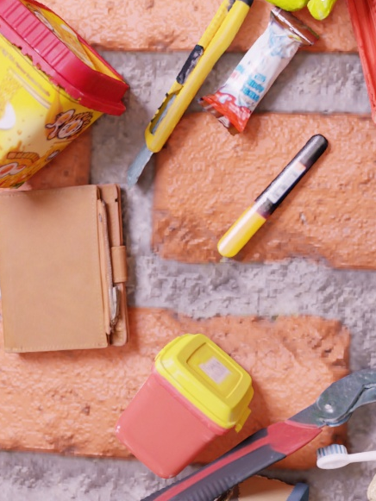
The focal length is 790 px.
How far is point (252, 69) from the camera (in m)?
0.61
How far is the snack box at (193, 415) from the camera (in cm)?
59.5
